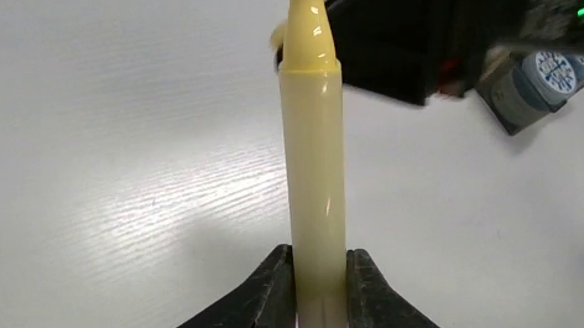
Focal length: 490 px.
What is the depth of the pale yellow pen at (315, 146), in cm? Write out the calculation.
True size ~ 1.3 cm
Edges: (285, 149), (342, 145)
Apparent size = sqrt((342 - 285)**2 + (149 - 145)**2) = 57 px
Depth = focal length * true size / apparent size = 490 * 1.3 / 57 = 11.2 cm
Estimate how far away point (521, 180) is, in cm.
53.9
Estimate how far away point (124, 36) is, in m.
0.38
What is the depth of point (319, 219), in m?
0.12
